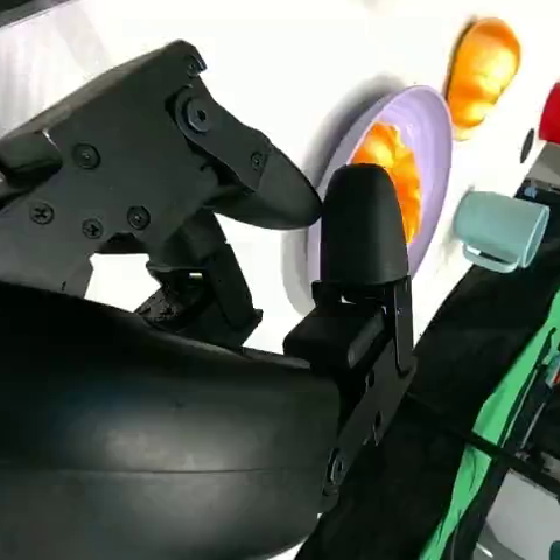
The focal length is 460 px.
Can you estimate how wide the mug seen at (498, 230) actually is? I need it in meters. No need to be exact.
Just about 0.11 meters.
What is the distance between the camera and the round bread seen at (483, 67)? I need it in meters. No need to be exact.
It's about 0.39 meters away.
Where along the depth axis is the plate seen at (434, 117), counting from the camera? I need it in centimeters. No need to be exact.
Somewhere near 37 centimeters.
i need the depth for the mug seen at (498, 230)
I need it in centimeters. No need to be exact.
53 centimeters.
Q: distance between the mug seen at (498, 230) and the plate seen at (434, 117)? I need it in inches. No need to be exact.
The distance is about 8 inches.
